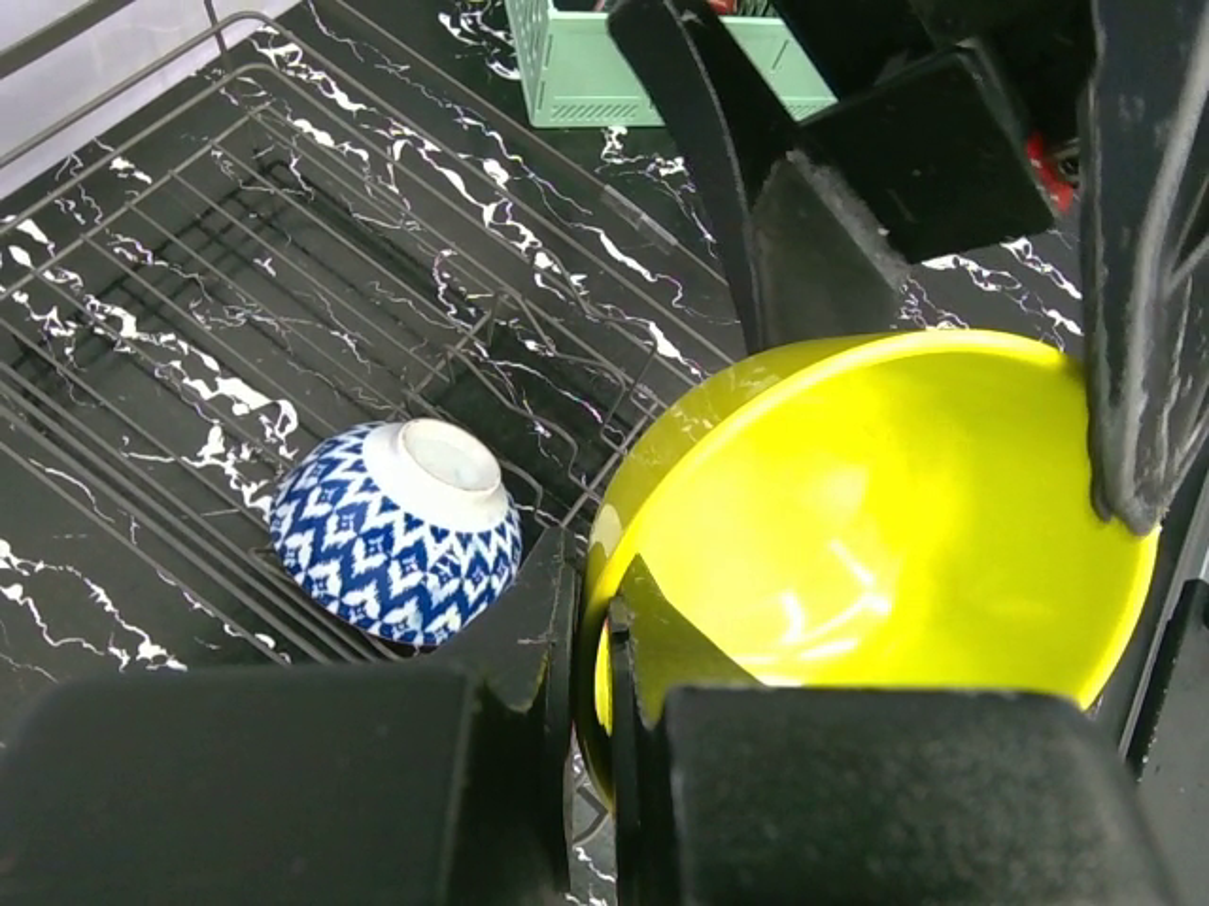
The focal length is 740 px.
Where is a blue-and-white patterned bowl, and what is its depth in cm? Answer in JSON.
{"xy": [391, 523], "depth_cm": 29.1}
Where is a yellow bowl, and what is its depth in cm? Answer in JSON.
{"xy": [858, 510], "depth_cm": 16.9}
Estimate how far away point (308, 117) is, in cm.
47.3
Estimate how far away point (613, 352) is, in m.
0.465
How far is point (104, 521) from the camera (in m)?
0.371
